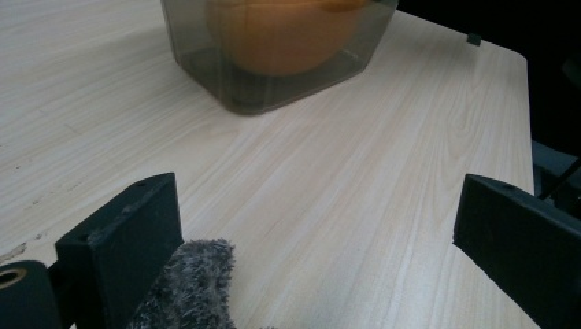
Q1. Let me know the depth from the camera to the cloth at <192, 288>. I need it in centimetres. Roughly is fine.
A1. Its depth is about 12 cm.

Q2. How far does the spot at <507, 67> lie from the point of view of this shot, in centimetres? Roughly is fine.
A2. It's roughly 42 cm from the lens.

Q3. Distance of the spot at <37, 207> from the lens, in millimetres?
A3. Approximately 172 mm.

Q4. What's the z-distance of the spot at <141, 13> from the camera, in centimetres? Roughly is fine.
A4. It's about 36 cm away.

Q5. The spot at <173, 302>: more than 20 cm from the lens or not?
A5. no

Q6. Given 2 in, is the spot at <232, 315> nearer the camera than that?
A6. no

